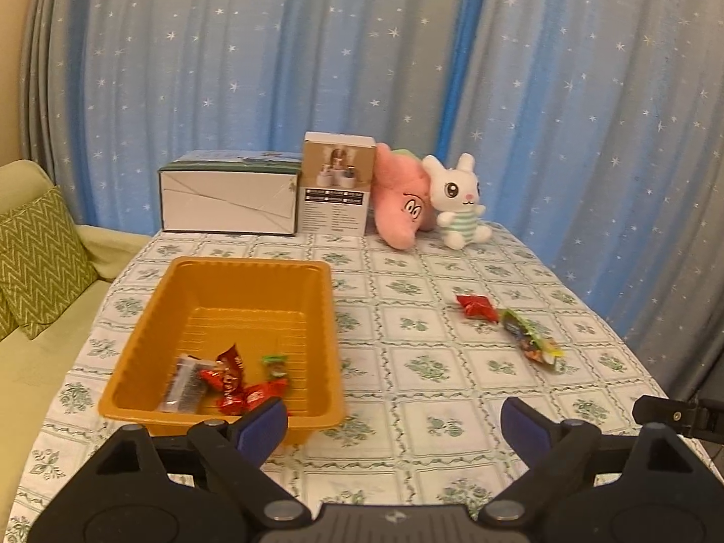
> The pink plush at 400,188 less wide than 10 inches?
Yep
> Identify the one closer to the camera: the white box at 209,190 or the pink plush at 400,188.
The white box
